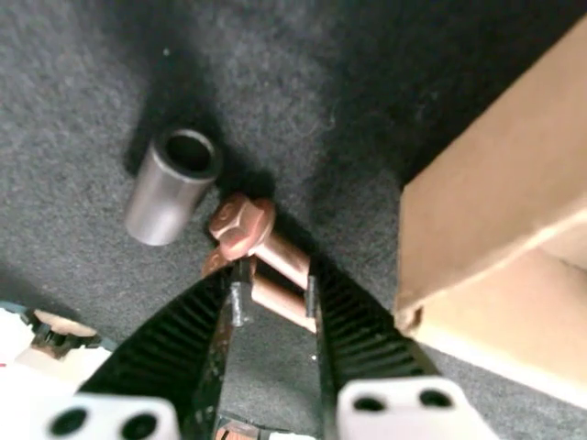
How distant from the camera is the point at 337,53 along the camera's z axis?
0.09 meters

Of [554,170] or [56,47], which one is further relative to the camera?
[56,47]

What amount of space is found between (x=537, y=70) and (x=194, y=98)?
7.6cm

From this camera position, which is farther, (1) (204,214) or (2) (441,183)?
(1) (204,214)

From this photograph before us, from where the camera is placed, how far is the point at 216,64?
97mm

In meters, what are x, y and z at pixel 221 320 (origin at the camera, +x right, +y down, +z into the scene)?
(-0.018, 0.026, 0.106)

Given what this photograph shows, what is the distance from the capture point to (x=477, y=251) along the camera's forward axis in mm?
73

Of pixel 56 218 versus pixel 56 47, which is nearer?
pixel 56 47

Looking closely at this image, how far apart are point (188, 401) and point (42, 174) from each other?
9.9cm

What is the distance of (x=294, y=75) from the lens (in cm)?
9.5

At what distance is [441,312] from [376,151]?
1.67 inches

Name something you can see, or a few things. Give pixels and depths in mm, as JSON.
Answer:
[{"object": "loose sleeve", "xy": [172, 186], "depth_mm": 112}]

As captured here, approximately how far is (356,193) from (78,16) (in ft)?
0.27

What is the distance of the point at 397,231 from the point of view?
126 mm

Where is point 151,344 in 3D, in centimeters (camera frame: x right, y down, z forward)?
(-3.1, 2.8, 9.1)

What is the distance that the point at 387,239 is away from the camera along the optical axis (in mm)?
130

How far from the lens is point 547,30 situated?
79 millimetres

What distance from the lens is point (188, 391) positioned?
0.08 m
